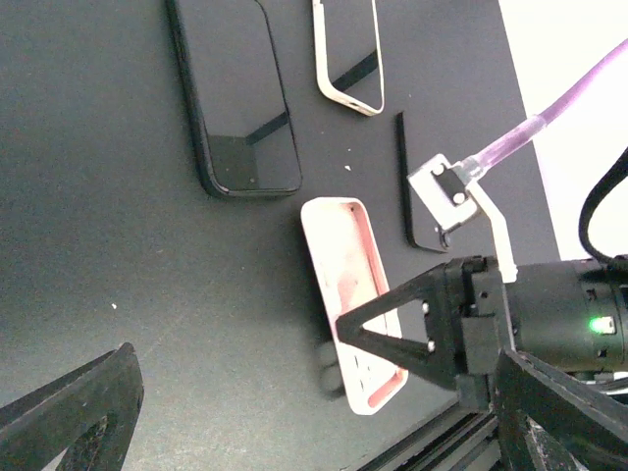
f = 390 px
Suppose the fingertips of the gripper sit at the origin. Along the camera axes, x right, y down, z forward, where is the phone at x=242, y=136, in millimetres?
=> (-47, -98, 152)
